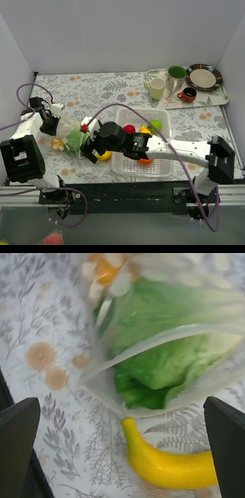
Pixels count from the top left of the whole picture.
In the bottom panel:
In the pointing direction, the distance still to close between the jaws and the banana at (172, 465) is four centimetres.
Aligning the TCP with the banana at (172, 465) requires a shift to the right.
